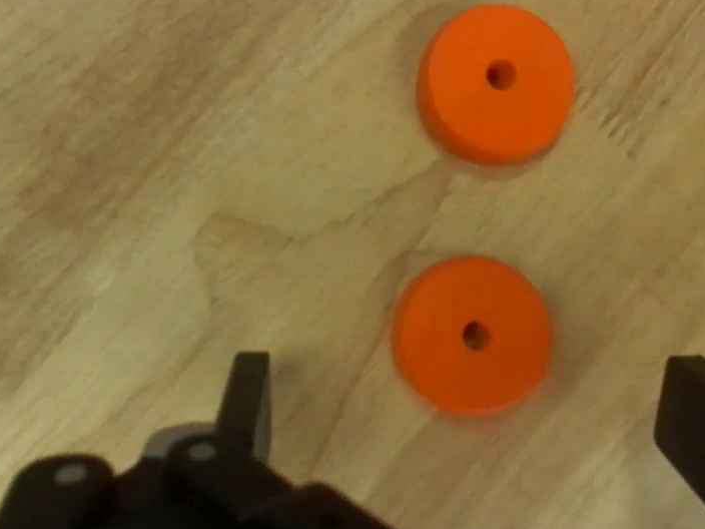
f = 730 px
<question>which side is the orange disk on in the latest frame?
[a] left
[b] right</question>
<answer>b</answer>
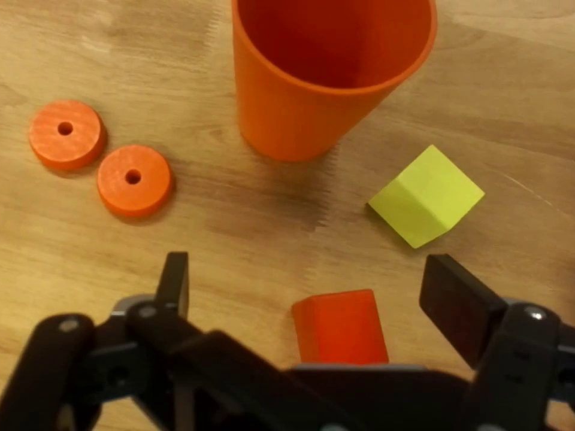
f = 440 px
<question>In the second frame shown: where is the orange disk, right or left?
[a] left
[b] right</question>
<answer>a</answer>
